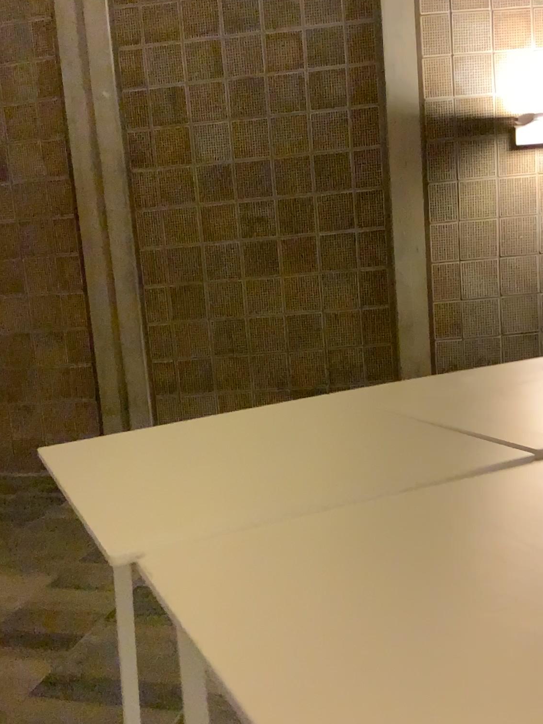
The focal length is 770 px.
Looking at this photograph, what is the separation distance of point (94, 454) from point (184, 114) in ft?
13.3

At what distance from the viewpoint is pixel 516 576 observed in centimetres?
71

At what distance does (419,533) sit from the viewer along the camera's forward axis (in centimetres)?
84

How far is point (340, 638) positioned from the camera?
626 mm

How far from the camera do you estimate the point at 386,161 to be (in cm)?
485

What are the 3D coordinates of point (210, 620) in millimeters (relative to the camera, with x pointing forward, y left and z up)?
(672, 54, -226)

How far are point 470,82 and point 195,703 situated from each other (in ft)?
15.1

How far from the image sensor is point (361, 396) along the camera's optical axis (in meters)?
1.52

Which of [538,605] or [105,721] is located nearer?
[538,605]

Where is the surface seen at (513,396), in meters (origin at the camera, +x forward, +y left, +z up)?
(1.43, -0.45, -0.06)

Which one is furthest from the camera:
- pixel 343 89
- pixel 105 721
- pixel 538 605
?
pixel 343 89

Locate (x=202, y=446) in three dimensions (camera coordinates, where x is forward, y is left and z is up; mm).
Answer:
(1277, 114, -142)

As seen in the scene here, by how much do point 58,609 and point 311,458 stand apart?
2.59 meters

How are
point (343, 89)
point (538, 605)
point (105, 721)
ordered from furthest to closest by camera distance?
point (343, 89)
point (105, 721)
point (538, 605)

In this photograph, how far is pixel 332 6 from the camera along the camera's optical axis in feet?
15.6

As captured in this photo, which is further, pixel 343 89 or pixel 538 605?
pixel 343 89

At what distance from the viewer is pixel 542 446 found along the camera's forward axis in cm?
110

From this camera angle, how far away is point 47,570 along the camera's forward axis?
378 cm

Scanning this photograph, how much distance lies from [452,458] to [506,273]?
417cm

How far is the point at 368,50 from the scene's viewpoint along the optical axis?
4.76m

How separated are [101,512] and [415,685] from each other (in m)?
0.53

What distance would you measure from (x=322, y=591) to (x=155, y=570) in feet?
0.63
